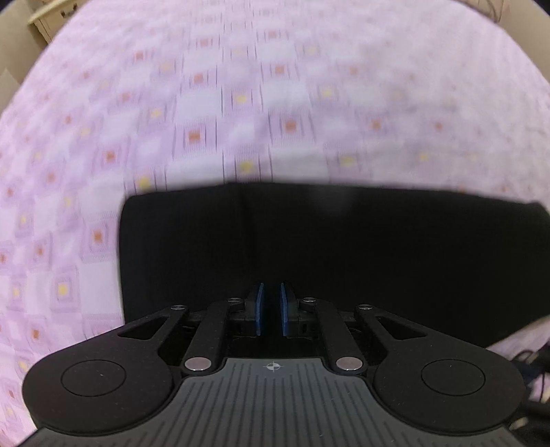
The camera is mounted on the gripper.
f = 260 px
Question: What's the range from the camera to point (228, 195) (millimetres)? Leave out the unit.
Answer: 170

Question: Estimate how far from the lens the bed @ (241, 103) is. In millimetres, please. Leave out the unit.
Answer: 208

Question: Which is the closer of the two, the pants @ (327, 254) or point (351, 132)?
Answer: pants @ (327, 254)

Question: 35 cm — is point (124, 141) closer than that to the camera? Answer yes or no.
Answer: yes

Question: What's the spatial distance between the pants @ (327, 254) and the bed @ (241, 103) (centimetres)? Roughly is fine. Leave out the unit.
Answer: 15

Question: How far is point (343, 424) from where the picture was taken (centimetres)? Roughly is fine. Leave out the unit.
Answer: 4

